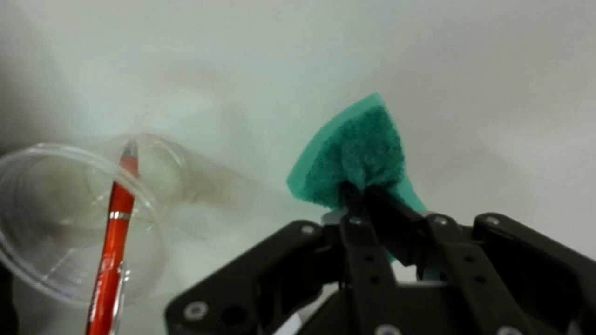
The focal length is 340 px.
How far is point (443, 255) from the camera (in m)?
0.10
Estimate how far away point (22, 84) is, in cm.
22.0
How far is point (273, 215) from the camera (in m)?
0.25
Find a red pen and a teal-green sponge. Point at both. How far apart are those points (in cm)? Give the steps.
Red pen: at (113, 233), depth ≈ 17.3 cm
Teal-green sponge: at (358, 149), depth ≈ 16.5 cm
Gap across the image ≈ 12.9 cm
Depth gap = 17.3 - 16.5 = 0.8 cm
Distance = √(gap across the image² + depth gap²) = √(12.9² + 0.8²) = 12.9 cm
